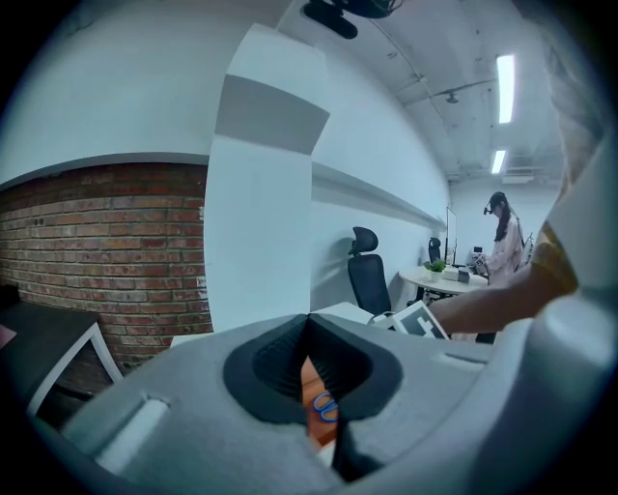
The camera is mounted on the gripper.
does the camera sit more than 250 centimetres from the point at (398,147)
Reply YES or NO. NO
